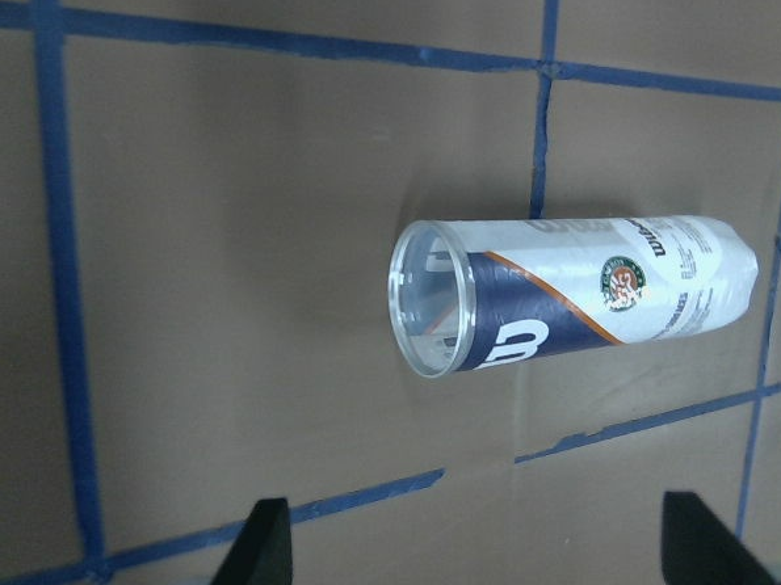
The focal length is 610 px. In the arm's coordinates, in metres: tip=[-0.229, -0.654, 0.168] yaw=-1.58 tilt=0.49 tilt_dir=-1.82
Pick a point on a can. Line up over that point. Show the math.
Can: pixel (486, 294)
Going straight down, the gripper lands at: (293, 343)
Offset right in the image ≈ 0.067 m
Offset up in the image ≈ 0.033 m
Image right, in the arm's axes = (cos(yaw), sin(yaw)) = (cos(-1.58), sin(-1.58)) = (-0.009, -1.000)
Image up, in the arm's axes = (-sin(yaw), cos(yaw)) = (1.000, -0.009)
Move = offset right * image right + offset up * image up = 0.067 * (-0.009, -1.000) + 0.033 * (1.000, -0.009) = (0.032, -0.067) m
Target = tip + move = (-0.229, -0.654) + (0.032, -0.067) = (-0.197, -0.721) m
Distance to move = sqrt(0.032^2 + (-0.067)^2) = 0.074 m
Lined up to begin with (within 0.02 m)? 0.074 >= 0.02, so no
